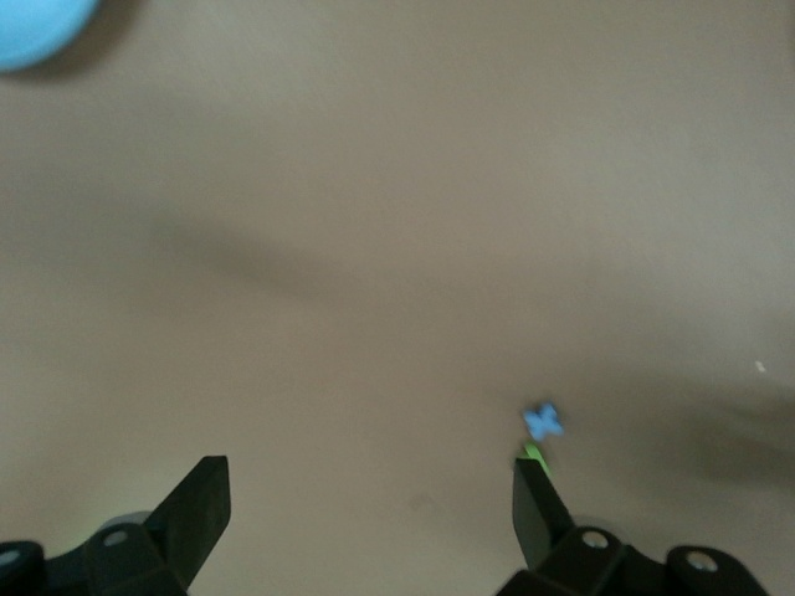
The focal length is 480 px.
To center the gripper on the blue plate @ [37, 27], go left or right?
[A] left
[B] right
[A]
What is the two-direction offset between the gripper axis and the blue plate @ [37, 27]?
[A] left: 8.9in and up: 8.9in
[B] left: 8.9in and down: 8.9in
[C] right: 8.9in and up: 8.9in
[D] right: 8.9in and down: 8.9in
[A]
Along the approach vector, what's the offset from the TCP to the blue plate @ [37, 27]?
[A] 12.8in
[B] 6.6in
[B]
